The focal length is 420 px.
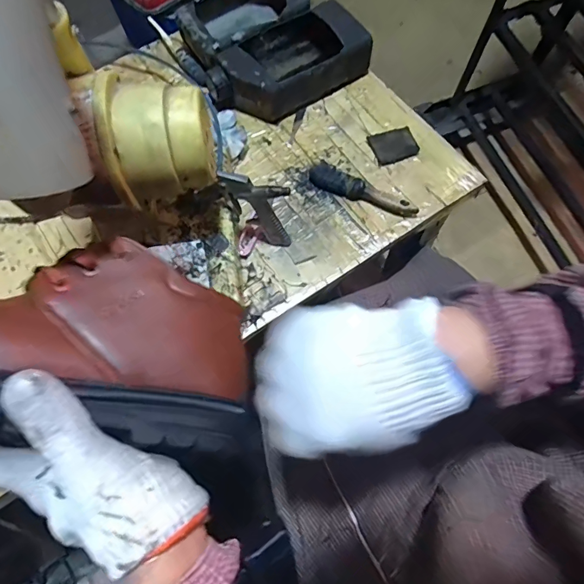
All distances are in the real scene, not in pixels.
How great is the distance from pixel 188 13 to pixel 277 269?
39.8cm

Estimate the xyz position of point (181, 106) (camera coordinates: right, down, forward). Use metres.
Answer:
(-0.095, -0.160, 0.361)

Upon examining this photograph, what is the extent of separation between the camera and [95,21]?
1.24 meters

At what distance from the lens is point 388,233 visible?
21.08 inches

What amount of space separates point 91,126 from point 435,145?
44.0 centimetres

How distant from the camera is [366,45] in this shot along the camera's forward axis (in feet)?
1.94

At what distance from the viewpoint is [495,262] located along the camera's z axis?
106.9 cm

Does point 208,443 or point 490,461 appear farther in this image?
point 490,461

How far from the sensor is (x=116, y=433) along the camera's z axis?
25.9 centimetres

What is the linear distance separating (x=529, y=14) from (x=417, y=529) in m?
1.10

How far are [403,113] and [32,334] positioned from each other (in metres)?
0.55

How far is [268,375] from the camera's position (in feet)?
0.88

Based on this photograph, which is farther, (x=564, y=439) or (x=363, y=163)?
(x=363, y=163)

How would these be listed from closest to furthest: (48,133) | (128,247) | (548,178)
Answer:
1. (48,133)
2. (128,247)
3. (548,178)

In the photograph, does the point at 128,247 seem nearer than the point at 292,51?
Yes

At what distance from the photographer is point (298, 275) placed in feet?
1.70

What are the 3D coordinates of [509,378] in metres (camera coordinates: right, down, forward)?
(0.120, 0.048, 0.232)

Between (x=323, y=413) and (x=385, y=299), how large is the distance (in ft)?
0.95

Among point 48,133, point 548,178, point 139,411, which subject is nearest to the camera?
point 48,133

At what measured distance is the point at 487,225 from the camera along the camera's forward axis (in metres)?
1.19

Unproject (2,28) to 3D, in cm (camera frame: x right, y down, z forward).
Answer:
(-14.2, -13.0, 20.7)

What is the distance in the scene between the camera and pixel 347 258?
524 millimetres

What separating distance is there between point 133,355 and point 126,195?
0.539 feet
